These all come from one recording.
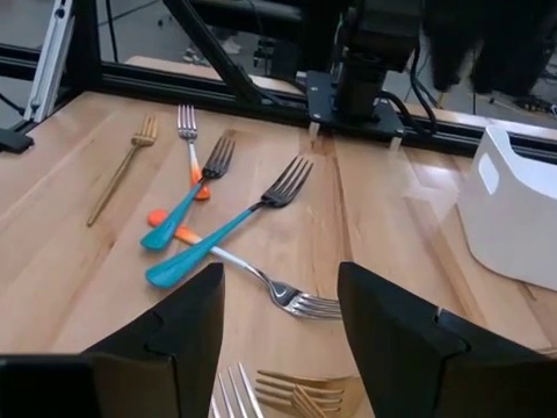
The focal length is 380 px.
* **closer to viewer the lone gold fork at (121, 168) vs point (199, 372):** point (199, 372)
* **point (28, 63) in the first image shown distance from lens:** 19 inches
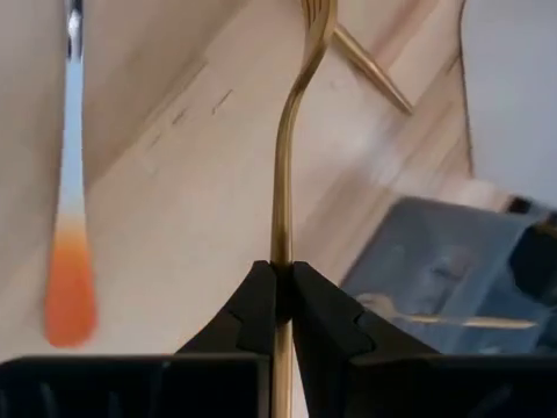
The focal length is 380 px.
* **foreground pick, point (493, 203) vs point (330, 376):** point (330, 376)
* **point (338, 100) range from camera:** 8 inches
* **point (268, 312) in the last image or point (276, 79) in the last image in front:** point (268, 312) in the last image
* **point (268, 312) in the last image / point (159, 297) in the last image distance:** 4 inches
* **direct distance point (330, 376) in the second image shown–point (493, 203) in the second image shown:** 16 inches
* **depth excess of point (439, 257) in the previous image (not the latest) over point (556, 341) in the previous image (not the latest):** 2 inches
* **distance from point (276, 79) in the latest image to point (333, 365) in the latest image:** 6 inches
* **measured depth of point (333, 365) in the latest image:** 3 inches
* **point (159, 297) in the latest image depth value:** 7 inches
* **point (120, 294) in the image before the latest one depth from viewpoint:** 9 inches
